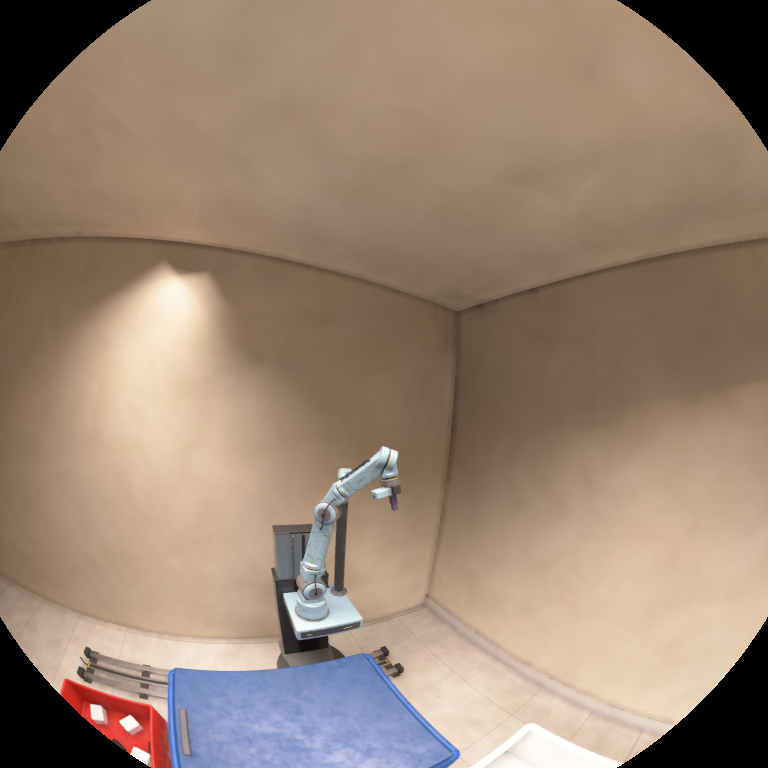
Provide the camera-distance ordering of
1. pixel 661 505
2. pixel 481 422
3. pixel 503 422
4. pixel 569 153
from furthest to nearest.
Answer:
pixel 481 422 → pixel 503 422 → pixel 661 505 → pixel 569 153

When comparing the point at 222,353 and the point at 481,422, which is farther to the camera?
the point at 481,422

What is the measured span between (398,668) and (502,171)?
2.71m

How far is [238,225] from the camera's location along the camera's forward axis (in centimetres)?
109.2

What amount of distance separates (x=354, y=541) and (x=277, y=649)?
1103mm

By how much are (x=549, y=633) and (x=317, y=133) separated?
8.822ft

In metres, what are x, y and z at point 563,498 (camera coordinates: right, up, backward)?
(1.003, -0.640, -1.188)

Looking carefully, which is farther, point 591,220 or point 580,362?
point 580,362

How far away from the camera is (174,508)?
1.11m

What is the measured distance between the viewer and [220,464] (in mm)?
1277

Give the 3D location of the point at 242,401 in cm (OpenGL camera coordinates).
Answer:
(-78.5, -9.7, -136.1)

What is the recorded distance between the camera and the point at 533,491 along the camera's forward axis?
1371 mm

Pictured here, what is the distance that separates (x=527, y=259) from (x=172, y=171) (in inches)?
69.38

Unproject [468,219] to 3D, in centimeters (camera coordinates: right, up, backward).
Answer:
(37.4, 72.8, -100.7)

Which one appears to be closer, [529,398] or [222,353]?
[222,353]

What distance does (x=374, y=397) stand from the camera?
1.77m

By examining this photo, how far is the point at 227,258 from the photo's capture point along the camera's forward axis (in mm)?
1306

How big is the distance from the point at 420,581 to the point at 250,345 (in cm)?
229.4

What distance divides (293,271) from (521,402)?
5.390 feet

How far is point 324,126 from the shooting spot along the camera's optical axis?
1.852ft

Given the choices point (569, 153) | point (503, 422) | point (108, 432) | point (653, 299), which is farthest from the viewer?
point (503, 422)

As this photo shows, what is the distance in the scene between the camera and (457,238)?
116.8cm

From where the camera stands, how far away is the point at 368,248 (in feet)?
4.43
